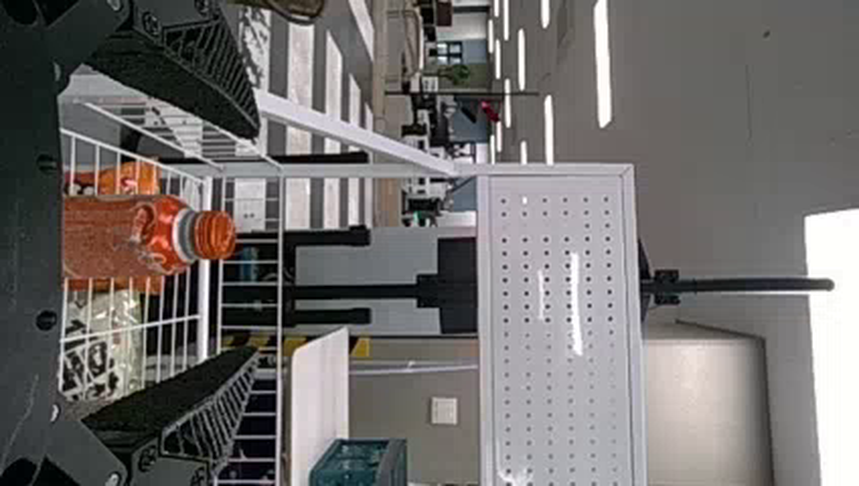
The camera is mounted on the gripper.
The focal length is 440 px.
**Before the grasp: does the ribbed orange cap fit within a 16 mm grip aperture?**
no

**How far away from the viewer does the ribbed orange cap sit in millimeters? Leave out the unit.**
334

